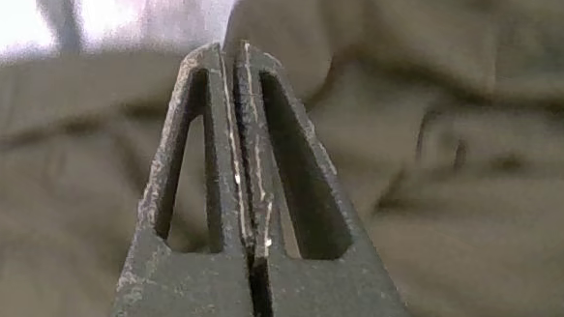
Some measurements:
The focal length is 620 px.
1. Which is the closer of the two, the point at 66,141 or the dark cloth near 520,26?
Looks like the dark cloth near 520,26.
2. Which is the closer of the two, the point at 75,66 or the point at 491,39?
Looks like the point at 491,39.
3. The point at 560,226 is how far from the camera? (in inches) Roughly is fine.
The point at 560,226 sits about 9 in away.
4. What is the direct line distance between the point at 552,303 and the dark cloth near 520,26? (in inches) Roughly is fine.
Estimated: 4 in.
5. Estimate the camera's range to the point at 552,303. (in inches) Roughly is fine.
About 9 in.
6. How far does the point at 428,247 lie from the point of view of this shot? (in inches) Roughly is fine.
I'd say 9 in.
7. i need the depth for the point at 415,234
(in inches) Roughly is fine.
Roughly 9 in from the viewpoint.
